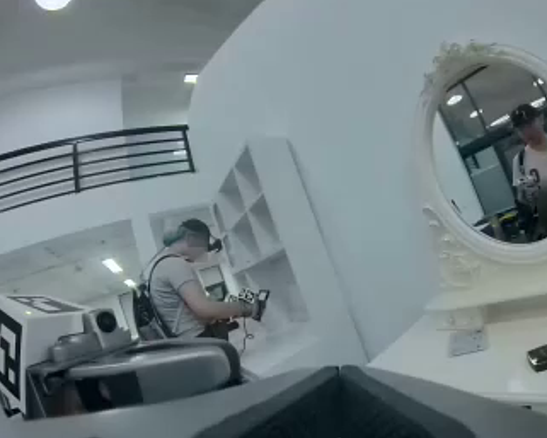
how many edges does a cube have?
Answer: A cube has 12 edges.
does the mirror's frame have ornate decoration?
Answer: Yes, the frame has carved ornamental details.
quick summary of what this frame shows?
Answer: A tilted wide-angle view of a bright white room, with a person in a cap holding a device near white cubby shelves on the left and an ornate white-framed mirror reflecting someone on the right.
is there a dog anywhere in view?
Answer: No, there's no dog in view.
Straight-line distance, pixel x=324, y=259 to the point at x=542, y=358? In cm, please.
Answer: It's about 110 cm.
